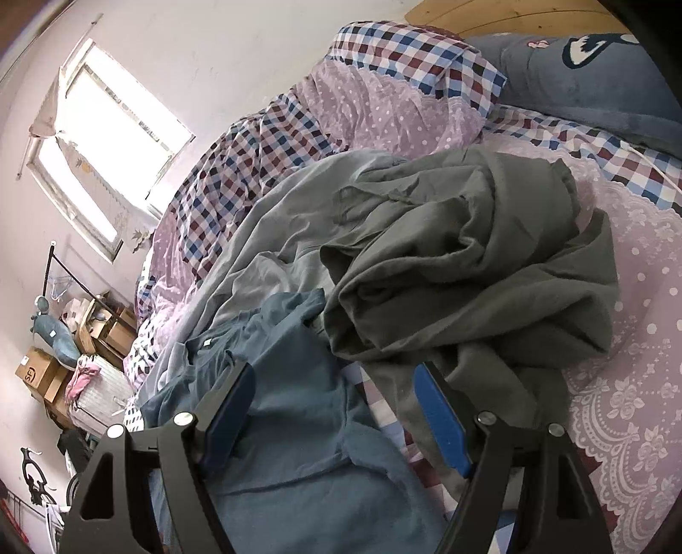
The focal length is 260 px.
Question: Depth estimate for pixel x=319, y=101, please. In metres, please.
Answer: roughly 0.571 metres

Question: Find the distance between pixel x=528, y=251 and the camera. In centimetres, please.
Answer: roughly 13.0 centimetres

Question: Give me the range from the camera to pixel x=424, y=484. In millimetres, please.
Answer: roughly 133 millimetres

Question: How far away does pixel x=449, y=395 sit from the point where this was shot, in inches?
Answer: roughly 3.3 inches

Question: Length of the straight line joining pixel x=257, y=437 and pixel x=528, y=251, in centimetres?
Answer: roughly 28.8 centimetres

